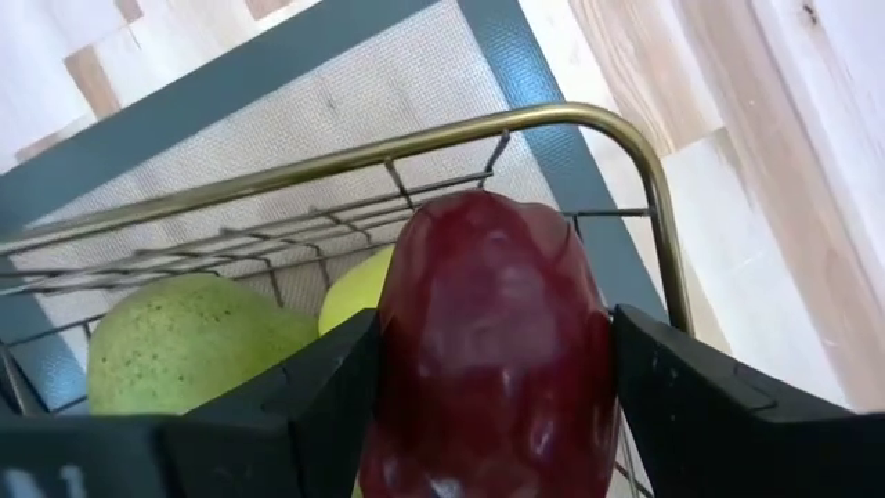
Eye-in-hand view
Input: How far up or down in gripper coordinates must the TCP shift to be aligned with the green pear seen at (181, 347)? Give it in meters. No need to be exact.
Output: down: 0.03 meters
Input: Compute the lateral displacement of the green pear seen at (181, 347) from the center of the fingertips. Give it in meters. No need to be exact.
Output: left: 0.10 meters
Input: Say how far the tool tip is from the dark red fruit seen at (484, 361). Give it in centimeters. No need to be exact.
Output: ~2 centimeters
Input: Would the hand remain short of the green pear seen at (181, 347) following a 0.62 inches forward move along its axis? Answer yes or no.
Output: yes
